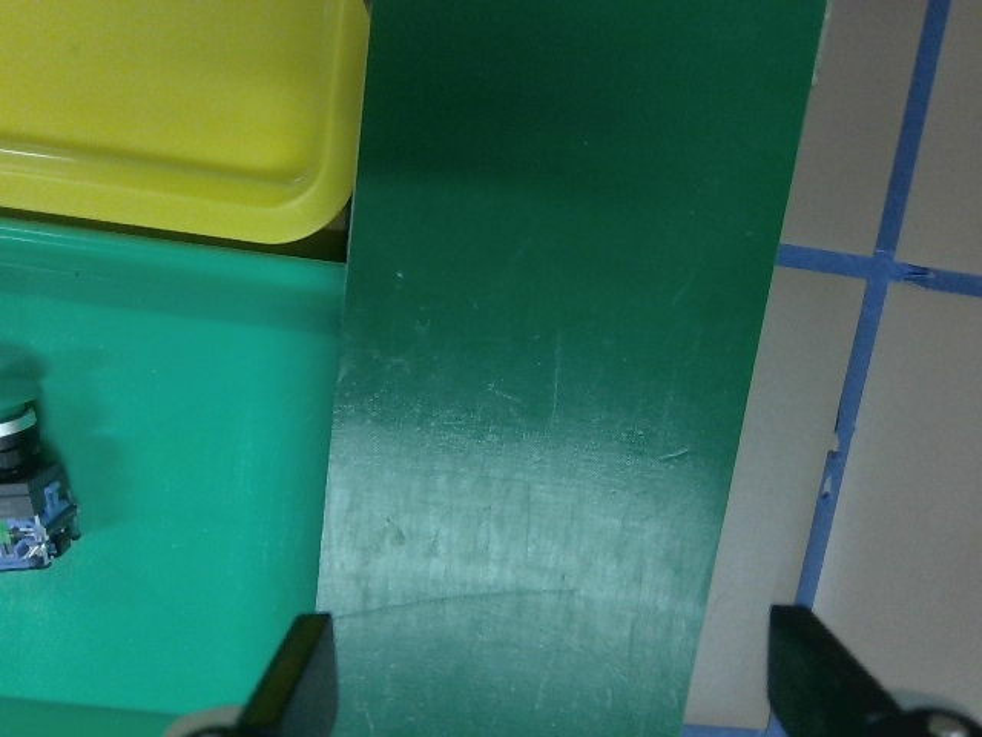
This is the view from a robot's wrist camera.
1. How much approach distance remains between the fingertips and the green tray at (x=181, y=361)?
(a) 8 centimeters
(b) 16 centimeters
(b)
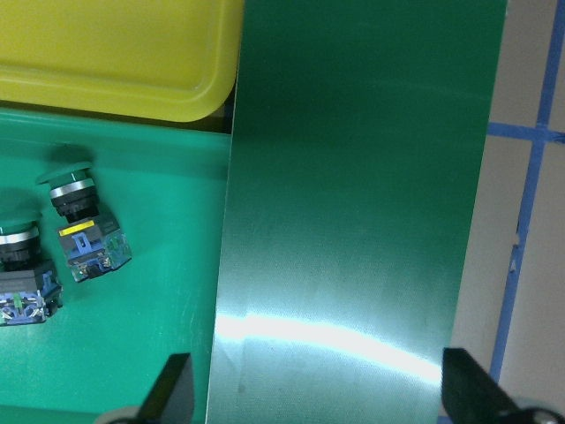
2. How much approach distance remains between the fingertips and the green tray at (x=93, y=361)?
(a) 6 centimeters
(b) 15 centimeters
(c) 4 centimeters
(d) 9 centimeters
(b)
